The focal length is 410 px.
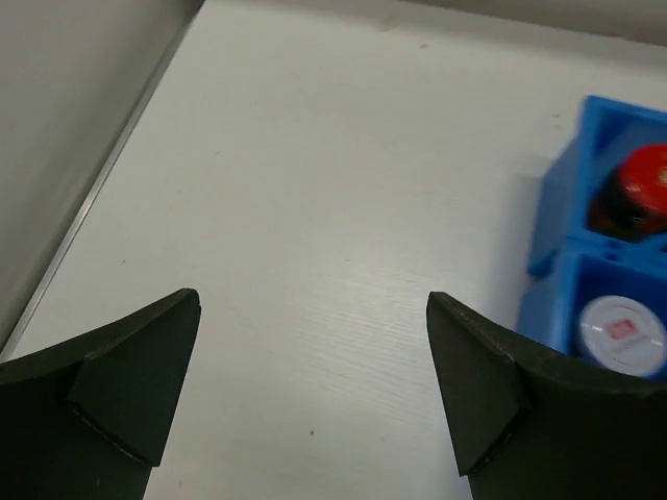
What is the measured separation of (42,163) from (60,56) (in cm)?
12.1

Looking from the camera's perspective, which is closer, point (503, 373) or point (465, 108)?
point (503, 373)

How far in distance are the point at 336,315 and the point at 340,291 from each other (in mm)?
26

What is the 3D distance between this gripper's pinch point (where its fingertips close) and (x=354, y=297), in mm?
279

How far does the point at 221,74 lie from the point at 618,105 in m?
0.450

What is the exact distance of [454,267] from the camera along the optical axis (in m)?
0.434

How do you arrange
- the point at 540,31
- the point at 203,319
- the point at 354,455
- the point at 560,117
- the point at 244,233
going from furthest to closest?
1. the point at 540,31
2. the point at 560,117
3. the point at 244,233
4. the point at 203,319
5. the point at 354,455

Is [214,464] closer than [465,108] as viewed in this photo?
Yes

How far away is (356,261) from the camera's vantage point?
0.439 meters

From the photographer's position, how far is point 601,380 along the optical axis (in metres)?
0.068

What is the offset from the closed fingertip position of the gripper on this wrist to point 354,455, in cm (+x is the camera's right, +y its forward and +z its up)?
(3.2, 22.3, -16.8)

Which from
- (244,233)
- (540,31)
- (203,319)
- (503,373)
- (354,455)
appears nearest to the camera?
(503,373)

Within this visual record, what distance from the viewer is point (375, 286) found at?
1.407ft

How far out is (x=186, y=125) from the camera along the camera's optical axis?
510 mm

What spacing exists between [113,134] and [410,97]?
0.380 metres

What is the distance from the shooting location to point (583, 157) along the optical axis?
13.23 inches

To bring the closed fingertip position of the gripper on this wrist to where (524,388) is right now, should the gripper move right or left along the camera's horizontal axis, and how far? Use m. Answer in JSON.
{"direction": "right", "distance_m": 0.042}

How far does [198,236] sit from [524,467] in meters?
0.423

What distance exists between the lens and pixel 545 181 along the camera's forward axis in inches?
17.68

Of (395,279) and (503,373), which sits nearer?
(503,373)

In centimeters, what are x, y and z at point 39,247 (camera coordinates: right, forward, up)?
(-33.3, 47.1, 0.8)

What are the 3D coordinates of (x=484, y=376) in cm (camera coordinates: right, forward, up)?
(3.7, 9.4, -2.8)

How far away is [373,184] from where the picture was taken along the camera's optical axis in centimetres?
47.2

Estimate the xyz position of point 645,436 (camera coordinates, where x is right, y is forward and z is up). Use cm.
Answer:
(3.9, 5.0, -2.3)

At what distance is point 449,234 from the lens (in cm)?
44.7

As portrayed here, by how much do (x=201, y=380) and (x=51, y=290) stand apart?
0.649 ft

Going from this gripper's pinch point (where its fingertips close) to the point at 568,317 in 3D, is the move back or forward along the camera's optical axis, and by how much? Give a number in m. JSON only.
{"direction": "forward", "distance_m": 0.146}
